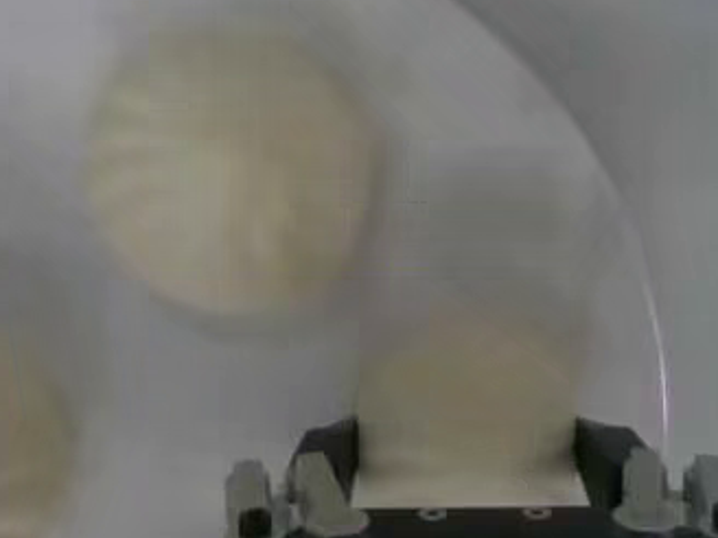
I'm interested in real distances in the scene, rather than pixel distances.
Distance from the point at [357, 114] to the point at [364, 79]?
~1.1 cm

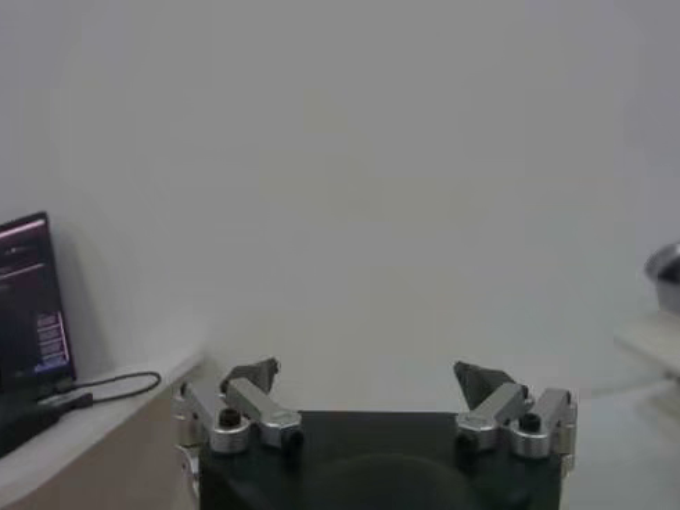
Distance from the point at [42, 451] to the point at [262, 352]?
~29.9 cm

